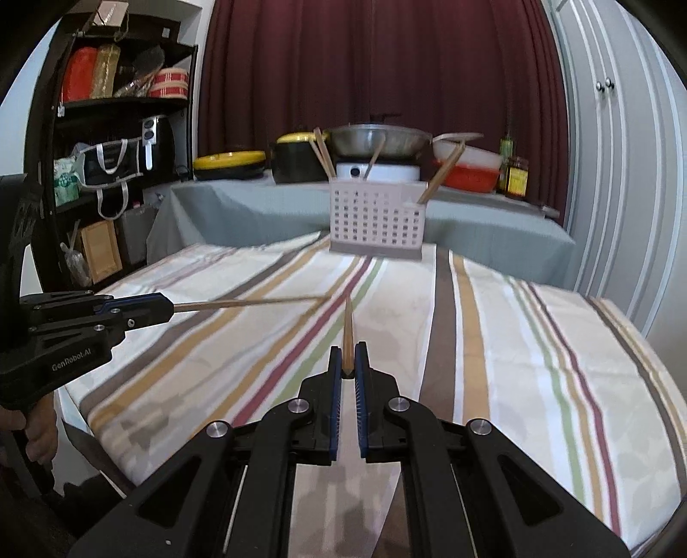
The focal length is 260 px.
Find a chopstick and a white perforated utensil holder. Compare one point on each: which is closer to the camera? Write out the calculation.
Chopstick: pixel (459, 150), depth ≈ 35.0 cm
White perforated utensil holder: pixel (373, 217), depth ≈ 47.8 cm
Comparison: 35.0 < 47.8
Closer to the camera: chopstick
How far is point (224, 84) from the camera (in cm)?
97.6
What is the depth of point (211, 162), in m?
0.766
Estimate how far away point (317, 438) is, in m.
0.064
